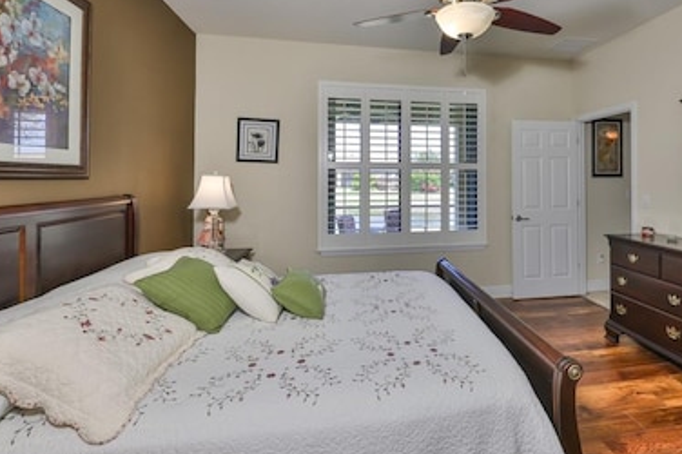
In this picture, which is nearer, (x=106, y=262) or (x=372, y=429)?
(x=372, y=429)

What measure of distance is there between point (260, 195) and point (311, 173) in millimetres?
532

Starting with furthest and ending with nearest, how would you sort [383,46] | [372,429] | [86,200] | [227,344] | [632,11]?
[383,46], [632,11], [86,200], [227,344], [372,429]

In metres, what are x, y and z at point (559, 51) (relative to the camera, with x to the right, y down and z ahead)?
(2.34, -1.87, 3.91)

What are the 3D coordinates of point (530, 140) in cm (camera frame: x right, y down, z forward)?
(214, -97, 428)

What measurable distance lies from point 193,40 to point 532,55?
11.4ft

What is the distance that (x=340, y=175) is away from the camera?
429 centimetres

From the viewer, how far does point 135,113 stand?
2.98 meters

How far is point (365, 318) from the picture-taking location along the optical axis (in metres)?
2.07

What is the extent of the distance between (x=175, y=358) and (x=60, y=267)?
89 cm

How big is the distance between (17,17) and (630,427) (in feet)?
11.5

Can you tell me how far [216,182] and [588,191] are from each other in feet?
12.9

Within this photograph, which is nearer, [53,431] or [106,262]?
[53,431]

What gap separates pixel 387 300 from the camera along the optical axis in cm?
230

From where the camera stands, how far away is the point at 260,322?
6.85 ft

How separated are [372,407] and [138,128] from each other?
2.56 meters

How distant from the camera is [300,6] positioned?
322cm

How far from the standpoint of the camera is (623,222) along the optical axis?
14.8 feet

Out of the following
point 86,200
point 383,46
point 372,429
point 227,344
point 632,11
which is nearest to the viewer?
point 372,429

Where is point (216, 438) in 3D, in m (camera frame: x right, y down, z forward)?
(-0.31, 0.55, 1.29)

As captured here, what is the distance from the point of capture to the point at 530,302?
172 inches

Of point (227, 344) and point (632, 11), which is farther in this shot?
point (632, 11)

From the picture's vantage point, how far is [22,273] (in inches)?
77.4
